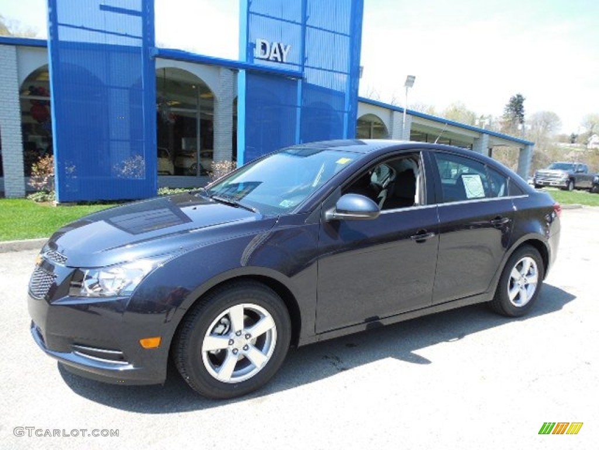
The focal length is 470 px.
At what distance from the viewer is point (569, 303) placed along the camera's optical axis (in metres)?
5.11

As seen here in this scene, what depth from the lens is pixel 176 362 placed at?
9.05 ft

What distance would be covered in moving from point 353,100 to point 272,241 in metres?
11.7

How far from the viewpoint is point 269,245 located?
116 inches

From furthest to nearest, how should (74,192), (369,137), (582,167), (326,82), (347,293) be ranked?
(582,167) > (369,137) > (326,82) > (74,192) > (347,293)

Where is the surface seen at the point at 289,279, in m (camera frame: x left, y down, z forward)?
(0.06, 0.35, 3.01)

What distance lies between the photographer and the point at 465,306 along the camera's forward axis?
4.85 metres

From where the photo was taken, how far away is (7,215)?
853 centimetres

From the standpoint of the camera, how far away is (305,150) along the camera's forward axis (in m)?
4.18

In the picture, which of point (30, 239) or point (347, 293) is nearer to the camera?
point (347, 293)

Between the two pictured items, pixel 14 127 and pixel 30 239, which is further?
pixel 14 127

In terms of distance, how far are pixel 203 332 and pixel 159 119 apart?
1502cm

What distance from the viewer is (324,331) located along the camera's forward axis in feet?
10.8

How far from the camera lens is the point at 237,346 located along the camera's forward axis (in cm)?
291

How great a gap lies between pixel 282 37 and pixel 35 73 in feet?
21.6

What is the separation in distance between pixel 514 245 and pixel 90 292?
3.60 m

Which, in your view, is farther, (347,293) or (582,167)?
(582,167)

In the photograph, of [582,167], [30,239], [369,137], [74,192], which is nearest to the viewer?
[30,239]

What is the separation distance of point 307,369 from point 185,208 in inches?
58.6

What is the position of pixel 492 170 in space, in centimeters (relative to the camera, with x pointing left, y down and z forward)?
(-184, -52, 445)

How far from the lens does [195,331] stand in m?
2.72

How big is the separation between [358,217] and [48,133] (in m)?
14.1

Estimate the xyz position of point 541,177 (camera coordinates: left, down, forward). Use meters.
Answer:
(-15.29, -3.01, 29.52)
